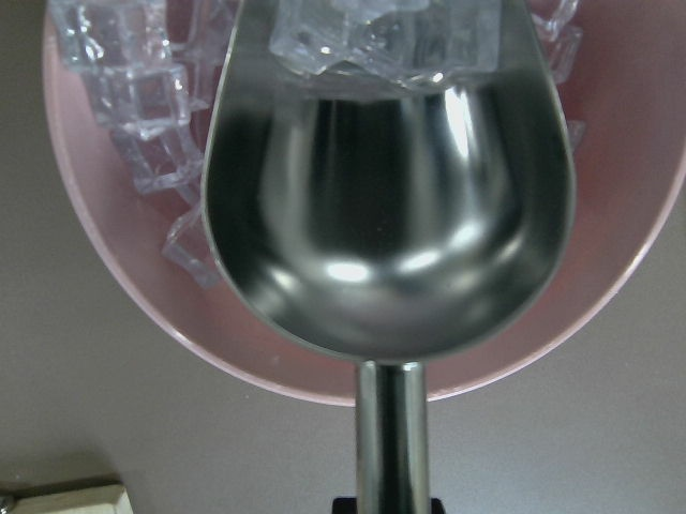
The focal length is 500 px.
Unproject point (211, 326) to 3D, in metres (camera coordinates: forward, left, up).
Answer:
(0.178, 0.048, -0.025)

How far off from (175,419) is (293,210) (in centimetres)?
18.7

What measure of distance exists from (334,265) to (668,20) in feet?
0.47

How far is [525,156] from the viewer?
146 mm

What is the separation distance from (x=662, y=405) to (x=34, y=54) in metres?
0.39

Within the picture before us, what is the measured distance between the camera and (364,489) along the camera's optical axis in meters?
0.11

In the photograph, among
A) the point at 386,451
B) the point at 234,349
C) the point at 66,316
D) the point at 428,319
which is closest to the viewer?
the point at 386,451

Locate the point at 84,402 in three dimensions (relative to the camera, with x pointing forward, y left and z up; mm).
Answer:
(271, 143, -80)

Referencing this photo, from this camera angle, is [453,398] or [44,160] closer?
[44,160]

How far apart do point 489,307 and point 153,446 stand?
22.7 centimetres

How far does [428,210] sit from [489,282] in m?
0.03

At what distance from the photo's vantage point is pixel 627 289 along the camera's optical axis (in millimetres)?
278

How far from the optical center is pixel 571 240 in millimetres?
198

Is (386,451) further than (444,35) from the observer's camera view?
No

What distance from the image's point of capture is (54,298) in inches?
10.02

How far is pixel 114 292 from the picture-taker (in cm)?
25.6

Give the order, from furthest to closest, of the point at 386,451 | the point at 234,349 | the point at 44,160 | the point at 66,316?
1. the point at 66,316
2. the point at 44,160
3. the point at 234,349
4. the point at 386,451

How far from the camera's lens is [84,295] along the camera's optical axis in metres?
0.26

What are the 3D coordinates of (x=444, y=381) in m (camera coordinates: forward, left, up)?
(0.187, -0.038, -0.048)

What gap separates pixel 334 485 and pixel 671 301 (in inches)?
8.80

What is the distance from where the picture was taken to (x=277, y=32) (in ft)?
0.49

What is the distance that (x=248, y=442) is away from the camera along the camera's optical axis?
0.29 meters

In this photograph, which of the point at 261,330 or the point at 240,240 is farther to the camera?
the point at 261,330
